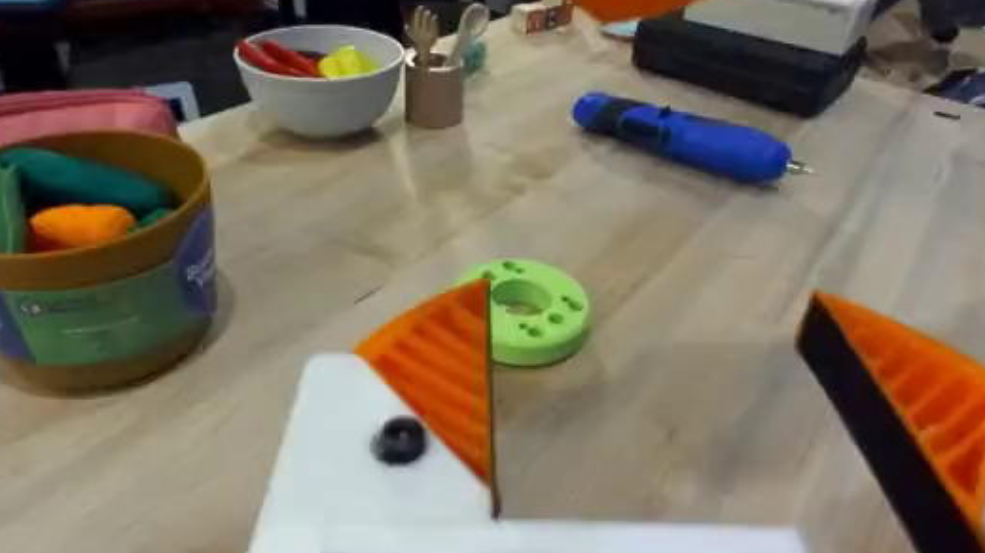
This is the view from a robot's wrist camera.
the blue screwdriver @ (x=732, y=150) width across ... 4.4 cm.
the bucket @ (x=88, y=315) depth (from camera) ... 34.0 cm.
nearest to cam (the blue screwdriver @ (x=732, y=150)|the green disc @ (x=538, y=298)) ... The green disc.
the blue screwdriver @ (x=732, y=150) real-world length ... 23.1 cm.
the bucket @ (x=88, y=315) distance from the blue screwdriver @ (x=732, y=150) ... 50.6 cm.
